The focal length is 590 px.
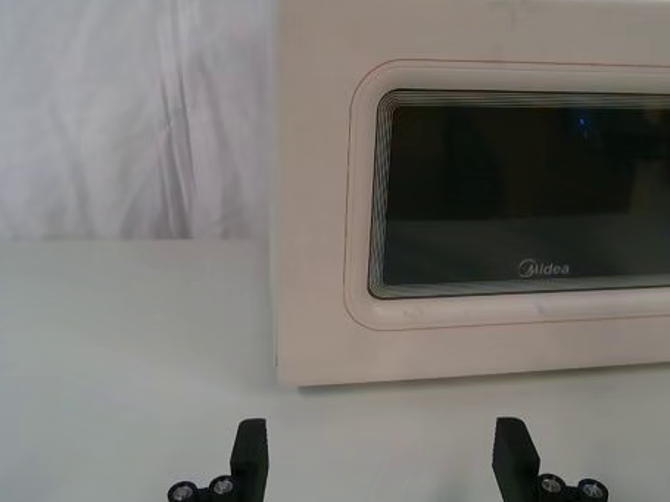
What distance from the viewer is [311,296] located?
34.9 cm

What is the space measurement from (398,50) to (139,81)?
43.1 centimetres

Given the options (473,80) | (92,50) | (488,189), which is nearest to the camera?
(473,80)

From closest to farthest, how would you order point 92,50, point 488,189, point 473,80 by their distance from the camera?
point 473,80, point 488,189, point 92,50

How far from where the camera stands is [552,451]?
0.35 m

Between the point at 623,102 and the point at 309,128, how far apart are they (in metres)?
0.18

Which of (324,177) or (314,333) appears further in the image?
(314,333)

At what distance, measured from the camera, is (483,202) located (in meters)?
0.35

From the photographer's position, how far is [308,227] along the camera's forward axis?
1.084ft

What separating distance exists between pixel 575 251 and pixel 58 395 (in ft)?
1.17

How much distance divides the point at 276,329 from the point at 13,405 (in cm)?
18.5

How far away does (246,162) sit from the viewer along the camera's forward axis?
0.68 metres

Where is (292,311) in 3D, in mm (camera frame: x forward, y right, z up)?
(352, -25, -36)

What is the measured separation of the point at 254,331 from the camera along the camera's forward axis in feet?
1.55

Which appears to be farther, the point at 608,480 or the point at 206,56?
the point at 206,56

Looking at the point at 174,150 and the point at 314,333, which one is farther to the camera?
the point at 174,150

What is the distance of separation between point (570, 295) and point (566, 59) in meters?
0.15

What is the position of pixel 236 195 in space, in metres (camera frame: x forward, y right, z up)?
(0.697, -0.117, 0.067)

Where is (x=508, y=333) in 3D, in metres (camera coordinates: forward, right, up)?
(0.380, 0.113, -0.054)

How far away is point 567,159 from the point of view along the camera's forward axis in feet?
1.12

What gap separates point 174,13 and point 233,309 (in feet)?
1.09

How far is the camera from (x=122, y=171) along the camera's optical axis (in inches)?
26.53

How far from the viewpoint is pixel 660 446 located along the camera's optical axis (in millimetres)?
351
